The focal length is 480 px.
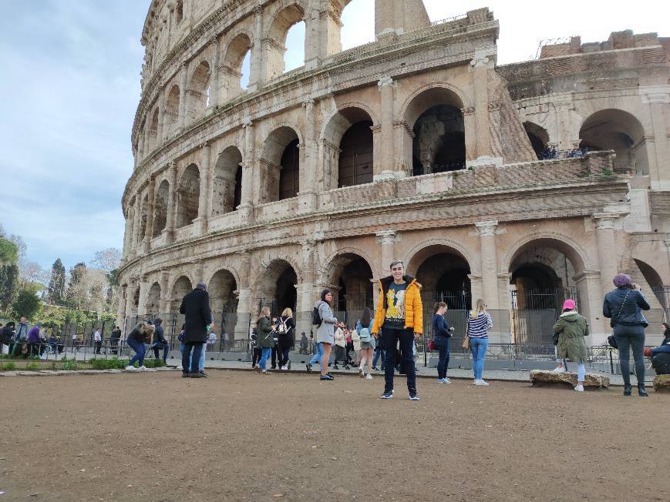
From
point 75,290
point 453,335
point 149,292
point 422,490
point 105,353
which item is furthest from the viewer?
point 75,290

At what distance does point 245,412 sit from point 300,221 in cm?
1253

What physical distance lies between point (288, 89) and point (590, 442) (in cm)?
1695

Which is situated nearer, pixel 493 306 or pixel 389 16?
pixel 493 306

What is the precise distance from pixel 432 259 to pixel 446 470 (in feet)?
48.0

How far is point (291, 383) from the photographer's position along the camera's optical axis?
7758 mm

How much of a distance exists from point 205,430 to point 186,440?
343mm

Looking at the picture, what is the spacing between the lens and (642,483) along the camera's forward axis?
2751mm

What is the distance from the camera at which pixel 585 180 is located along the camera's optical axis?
44.2 ft

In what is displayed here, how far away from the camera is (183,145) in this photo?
886 inches

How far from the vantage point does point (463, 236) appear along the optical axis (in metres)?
14.7

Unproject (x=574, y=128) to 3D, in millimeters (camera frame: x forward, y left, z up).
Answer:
(17868, -8884, 4543)

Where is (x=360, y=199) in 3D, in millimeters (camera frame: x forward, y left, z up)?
(16187, -857, 1753)

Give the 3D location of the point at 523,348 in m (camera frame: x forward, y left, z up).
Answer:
(12.32, -4.82, -2.50)

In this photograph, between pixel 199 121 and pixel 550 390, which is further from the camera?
pixel 199 121

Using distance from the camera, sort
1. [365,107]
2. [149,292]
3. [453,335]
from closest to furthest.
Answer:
[453,335], [365,107], [149,292]

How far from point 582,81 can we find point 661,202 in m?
5.30

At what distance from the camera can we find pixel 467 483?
8.80 ft

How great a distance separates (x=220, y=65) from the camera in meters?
21.6

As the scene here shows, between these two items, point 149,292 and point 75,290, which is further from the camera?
point 75,290

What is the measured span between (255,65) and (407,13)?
6517mm

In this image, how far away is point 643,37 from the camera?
1833 cm

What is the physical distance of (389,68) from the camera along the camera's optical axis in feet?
53.9
